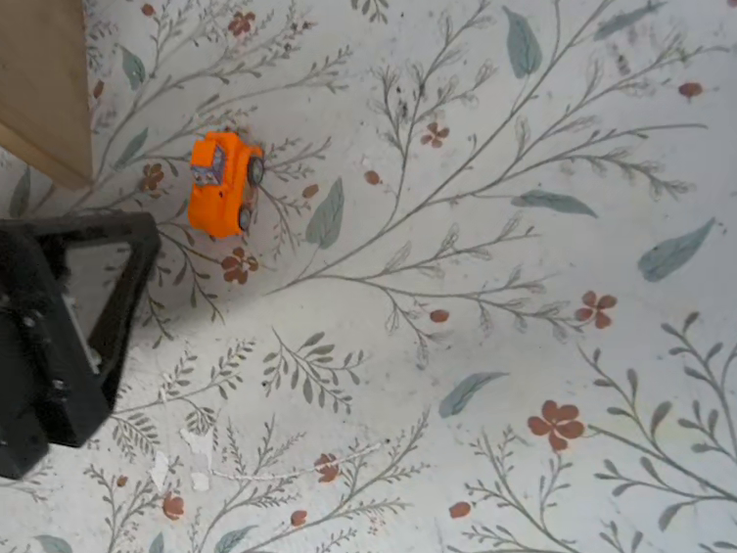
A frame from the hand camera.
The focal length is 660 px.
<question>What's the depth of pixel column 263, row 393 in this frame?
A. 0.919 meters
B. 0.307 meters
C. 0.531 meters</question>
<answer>B. 0.307 meters</answer>
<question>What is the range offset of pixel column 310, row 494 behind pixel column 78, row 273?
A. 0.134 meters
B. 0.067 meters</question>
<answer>B. 0.067 meters</answer>
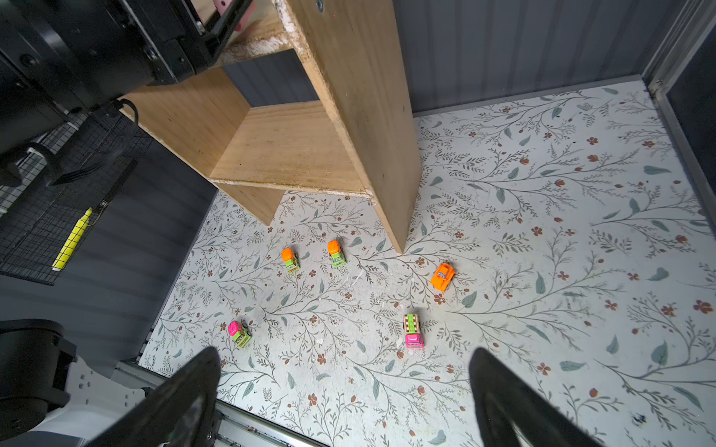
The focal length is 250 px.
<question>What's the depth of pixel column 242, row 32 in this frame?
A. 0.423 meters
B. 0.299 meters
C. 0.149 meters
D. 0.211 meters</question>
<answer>D. 0.211 meters</answer>
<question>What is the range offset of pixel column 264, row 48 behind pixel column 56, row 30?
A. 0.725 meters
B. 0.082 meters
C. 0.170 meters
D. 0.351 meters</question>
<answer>B. 0.082 meters</answer>
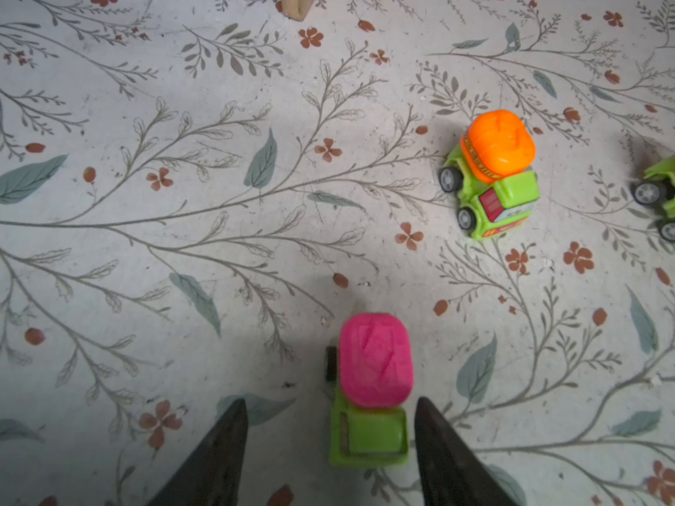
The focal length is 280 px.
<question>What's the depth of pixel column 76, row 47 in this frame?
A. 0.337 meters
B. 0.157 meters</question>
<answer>B. 0.157 meters</answer>
